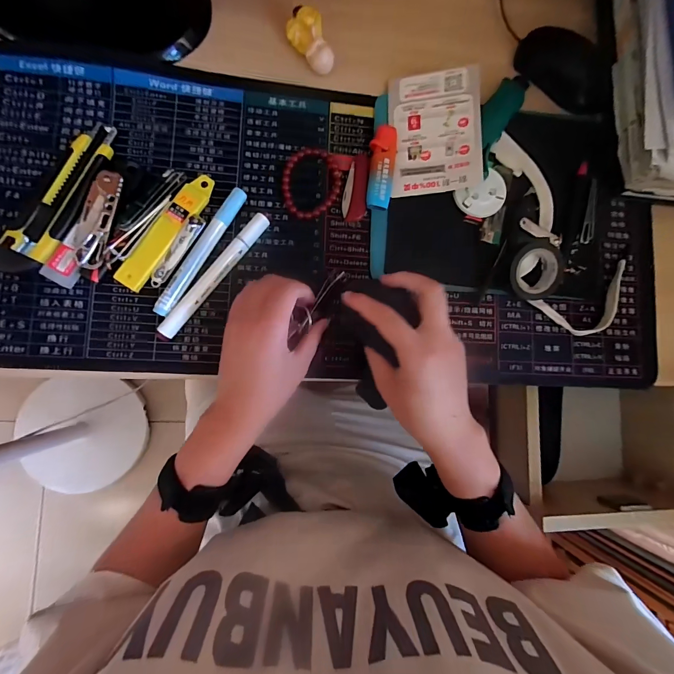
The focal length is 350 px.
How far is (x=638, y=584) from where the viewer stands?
0.62m

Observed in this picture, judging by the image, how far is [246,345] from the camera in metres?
0.27

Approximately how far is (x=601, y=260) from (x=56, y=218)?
1.787 feet

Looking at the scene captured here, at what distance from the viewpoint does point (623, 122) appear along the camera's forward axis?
36.2 centimetres

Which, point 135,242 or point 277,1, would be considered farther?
point 277,1

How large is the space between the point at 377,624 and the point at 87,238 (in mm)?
369

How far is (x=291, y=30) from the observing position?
34.7 centimetres

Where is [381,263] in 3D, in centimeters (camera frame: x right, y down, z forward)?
(4.5, -7.4, 35.2)

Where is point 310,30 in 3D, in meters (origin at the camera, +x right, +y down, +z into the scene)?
(-0.026, -0.299, 0.341)

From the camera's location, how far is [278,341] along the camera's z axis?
279 mm

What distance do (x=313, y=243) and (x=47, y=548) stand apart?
112.4cm

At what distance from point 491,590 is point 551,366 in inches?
8.80

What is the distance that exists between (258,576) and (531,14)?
0.69m

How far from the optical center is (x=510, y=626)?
0.23 metres

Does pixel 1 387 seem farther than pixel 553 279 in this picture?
Yes

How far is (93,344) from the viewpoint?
314 millimetres

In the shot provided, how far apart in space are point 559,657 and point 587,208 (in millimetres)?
388

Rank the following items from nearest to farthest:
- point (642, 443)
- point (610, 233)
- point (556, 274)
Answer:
point (556, 274)
point (610, 233)
point (642, 443)

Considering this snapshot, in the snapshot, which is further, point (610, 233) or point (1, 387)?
point (1, 387)

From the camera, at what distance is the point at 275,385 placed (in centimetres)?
28.7

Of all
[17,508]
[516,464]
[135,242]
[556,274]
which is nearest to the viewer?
[135,242]

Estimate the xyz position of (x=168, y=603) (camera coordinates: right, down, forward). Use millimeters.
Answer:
(-103, 164, 214)

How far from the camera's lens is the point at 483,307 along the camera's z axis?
36.7 centimetres
